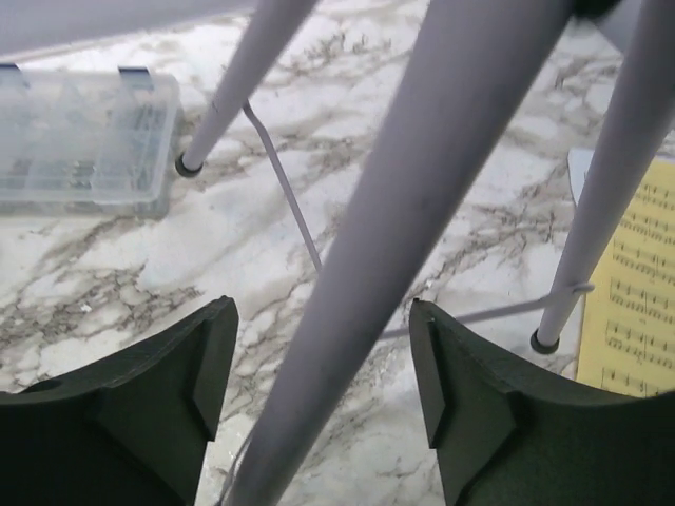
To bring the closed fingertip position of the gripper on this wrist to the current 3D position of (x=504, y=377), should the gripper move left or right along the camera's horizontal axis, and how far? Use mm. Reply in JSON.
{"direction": "right", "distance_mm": 38}

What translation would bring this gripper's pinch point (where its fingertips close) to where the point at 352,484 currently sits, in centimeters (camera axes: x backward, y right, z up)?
(-13.7, 1.5, -13.9)

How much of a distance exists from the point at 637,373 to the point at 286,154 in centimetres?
36.0

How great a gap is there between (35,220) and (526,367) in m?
0.412

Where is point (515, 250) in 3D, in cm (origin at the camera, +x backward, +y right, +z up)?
(-37.5, 15.8, 0.7)

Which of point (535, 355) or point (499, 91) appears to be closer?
point (499, 91)

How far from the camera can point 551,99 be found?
463 mm

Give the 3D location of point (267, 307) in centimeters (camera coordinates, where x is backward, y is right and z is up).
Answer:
(-33.7, -6.0, -4.0)

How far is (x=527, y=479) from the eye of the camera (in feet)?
0.206

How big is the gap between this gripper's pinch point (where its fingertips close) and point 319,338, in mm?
51

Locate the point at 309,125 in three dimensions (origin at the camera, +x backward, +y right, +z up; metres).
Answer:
(-0.423, -0.032, 0.135)

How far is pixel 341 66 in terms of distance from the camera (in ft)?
1.522

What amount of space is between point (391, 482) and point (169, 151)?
0.321 metres

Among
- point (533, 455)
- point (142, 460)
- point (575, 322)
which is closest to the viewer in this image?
point (533, 455)

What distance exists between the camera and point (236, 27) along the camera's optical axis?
0.481 metres

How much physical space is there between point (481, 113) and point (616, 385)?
0.341 meters

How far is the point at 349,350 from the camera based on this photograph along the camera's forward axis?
0.322ft

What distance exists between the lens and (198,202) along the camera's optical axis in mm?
375

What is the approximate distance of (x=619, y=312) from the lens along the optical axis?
0.351 meters

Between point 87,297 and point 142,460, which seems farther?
point 87,297

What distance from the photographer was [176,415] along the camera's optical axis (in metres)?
0.095

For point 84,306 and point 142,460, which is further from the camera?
point 84,306

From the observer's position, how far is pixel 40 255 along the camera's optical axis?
343mm

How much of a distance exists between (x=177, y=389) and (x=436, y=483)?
0.255 metres

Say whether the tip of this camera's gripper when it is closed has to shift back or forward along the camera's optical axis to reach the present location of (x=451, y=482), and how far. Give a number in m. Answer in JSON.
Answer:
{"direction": "back", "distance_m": 0.051}

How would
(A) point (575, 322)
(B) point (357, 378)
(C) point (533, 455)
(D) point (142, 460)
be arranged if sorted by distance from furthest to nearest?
(A) point (575, 322) > (B) point (357, 378) > (D) point (142, 460) > (C) point (533, 455)

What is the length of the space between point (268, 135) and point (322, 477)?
0.304 m
